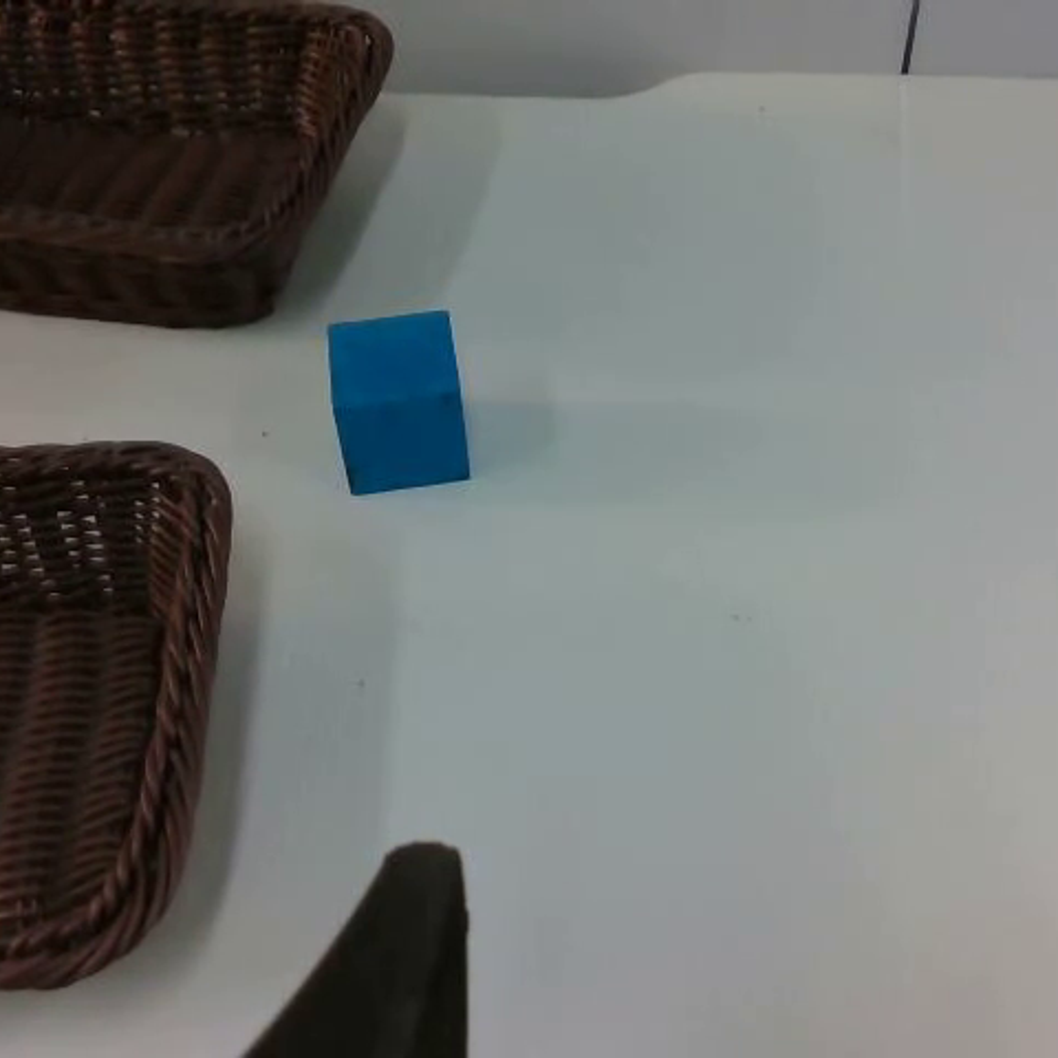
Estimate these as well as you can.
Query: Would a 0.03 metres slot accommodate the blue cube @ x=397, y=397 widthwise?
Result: No
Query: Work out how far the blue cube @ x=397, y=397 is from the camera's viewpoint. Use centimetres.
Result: 50.1
